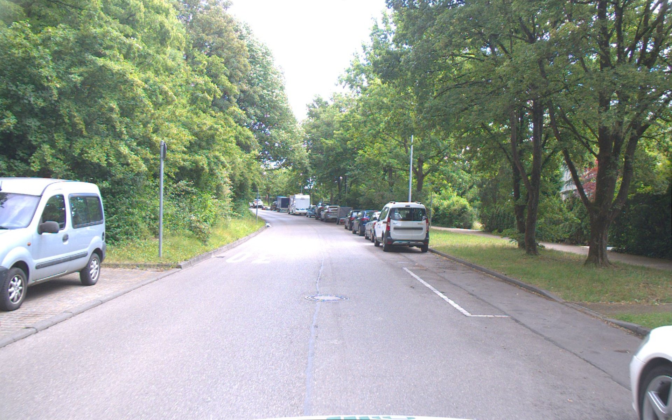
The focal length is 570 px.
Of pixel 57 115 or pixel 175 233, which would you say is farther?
pixel 175 233

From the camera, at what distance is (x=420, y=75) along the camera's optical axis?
16.6 m

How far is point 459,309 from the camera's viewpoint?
8825 mm

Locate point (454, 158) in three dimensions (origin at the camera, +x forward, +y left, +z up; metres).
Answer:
(34.26, -6.88, 2.78)

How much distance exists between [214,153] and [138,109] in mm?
5000

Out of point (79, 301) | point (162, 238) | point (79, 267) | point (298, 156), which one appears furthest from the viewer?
point (298, 156)

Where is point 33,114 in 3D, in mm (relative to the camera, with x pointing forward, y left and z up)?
(13936, 7608, 2164)

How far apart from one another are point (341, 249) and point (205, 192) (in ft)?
24.4

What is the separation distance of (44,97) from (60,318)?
796cm

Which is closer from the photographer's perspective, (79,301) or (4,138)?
(79,301)

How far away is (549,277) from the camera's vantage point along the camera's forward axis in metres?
11.9

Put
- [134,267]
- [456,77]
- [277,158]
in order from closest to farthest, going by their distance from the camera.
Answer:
[134,267] → [456,77] → [277,158]

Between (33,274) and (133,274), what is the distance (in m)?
4.16

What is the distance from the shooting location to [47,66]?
13719 millimetres

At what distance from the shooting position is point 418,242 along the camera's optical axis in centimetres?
2096

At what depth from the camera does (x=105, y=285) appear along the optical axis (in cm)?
1067

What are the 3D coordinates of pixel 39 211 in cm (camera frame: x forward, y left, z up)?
(840, 449, -7)

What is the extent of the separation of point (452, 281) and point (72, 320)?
777 centimetres

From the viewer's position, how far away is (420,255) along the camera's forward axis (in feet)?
63.5

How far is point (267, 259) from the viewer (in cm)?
1722

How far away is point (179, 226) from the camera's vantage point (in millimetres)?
19621

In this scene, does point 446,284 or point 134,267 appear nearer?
point 446,284

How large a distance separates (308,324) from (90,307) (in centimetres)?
330
